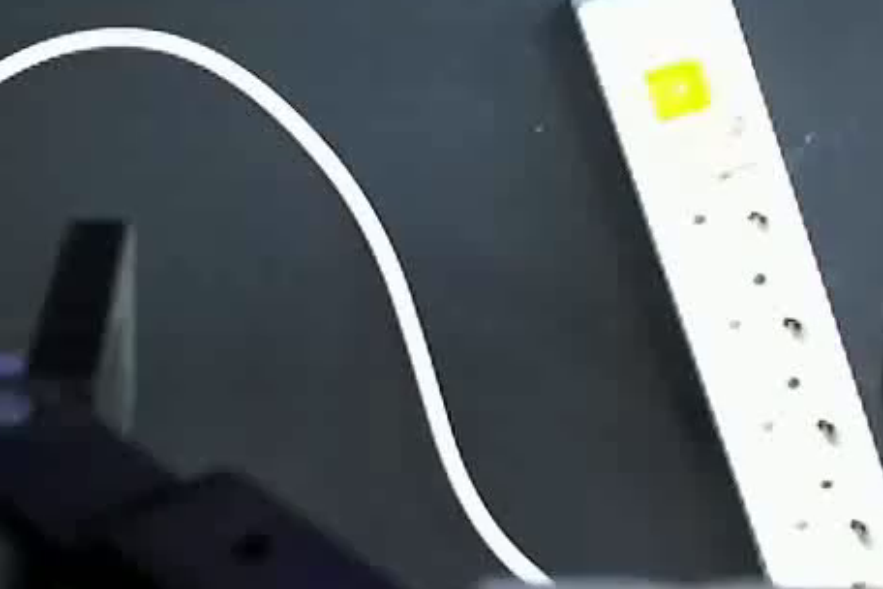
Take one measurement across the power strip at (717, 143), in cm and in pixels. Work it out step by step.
Actual size ≈ 5.2 cm
Edge pixels: (629, 173), (773, 125)
Size in pixels = √((773 − 629)² + (173 − 125)²) = 152 px
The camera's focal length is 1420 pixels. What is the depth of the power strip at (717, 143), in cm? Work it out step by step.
Depth = focal length × actual size / size in pixels = 1420 × 5.2 / 152 = 48.6 cm
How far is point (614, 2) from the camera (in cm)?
50.6
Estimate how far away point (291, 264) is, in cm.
56.4
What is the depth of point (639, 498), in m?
0.57
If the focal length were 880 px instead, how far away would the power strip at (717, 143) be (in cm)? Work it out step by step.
Depth = focal length × actual size / size in pixels = 880 × 5.2 / 152 = 30.1 cm
